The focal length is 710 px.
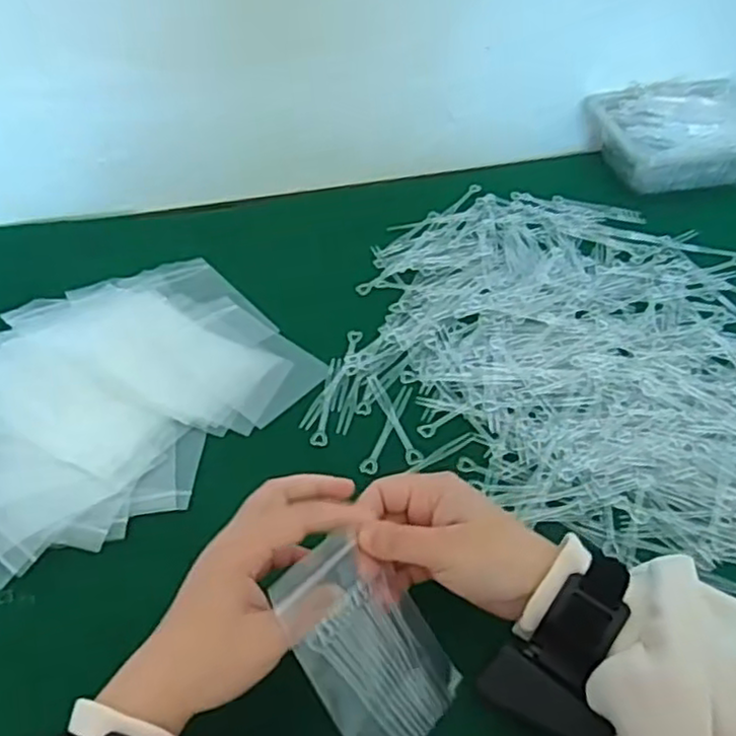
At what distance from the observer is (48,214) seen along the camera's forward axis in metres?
0.747

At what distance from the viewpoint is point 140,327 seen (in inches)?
22.33

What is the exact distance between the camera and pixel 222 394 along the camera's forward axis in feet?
1.749

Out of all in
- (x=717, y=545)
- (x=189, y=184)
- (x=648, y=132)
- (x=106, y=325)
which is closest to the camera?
(x=717, y=545)

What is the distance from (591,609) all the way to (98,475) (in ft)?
1.060

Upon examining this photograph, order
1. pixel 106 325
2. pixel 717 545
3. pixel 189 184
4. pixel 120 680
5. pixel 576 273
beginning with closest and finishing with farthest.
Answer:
pixel 120 680
pixel 717 545
pixel 106 325
pixel 576 273
pixel 189 184

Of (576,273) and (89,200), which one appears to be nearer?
(576,273)

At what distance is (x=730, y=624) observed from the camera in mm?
365

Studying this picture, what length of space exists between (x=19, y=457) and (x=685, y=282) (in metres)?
0.545

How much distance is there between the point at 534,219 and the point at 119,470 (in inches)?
17.32

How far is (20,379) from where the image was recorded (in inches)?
20.32

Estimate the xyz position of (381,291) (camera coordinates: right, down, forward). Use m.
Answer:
(0.012, -0.065, 0.624)

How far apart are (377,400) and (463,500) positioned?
0.536ft

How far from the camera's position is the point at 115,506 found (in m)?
0.464

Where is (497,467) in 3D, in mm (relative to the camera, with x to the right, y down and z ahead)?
(91, 70, 492)

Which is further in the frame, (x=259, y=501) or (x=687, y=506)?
(x=687, y=506)

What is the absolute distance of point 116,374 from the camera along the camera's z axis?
0.533m

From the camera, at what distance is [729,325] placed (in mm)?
579

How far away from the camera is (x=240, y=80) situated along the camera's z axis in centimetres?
75.7

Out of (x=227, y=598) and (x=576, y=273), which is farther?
(x=576, y=273)

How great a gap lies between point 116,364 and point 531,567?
34.0 centimetres

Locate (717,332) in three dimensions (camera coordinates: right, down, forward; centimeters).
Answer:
(28.3, -2.9, 56.9)

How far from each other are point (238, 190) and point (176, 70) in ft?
0.411
